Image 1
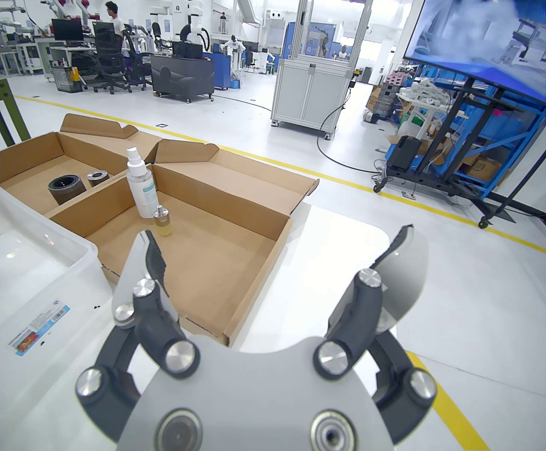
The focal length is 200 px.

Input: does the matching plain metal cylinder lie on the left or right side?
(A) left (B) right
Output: A
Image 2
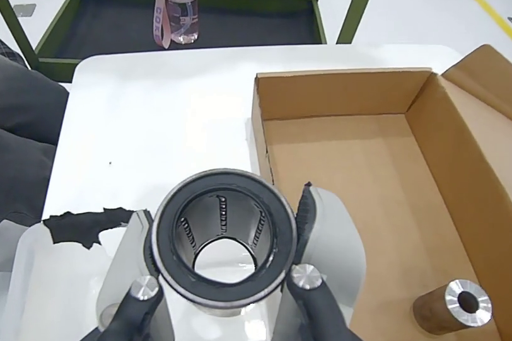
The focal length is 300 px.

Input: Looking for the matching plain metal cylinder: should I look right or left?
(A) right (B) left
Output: A
